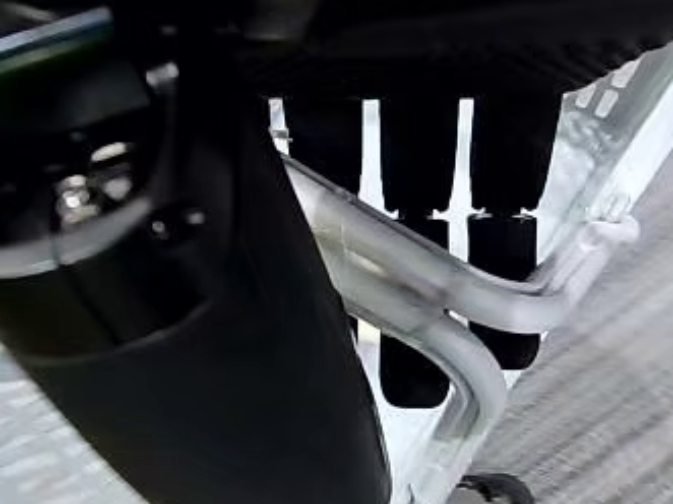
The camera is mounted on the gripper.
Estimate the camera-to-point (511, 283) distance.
11.6 cm
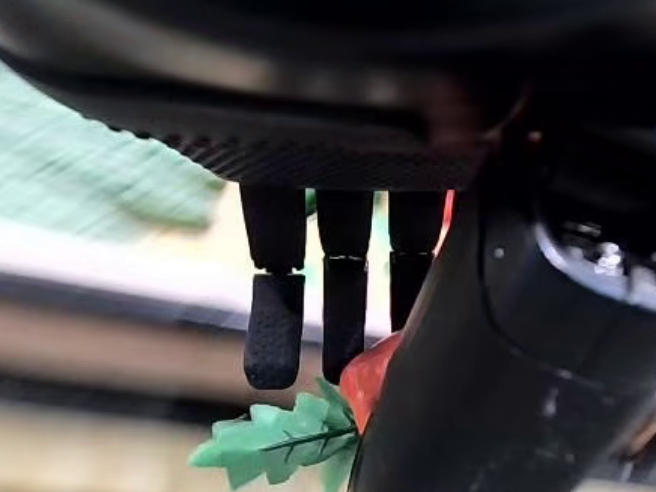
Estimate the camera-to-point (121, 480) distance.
25.7 cm
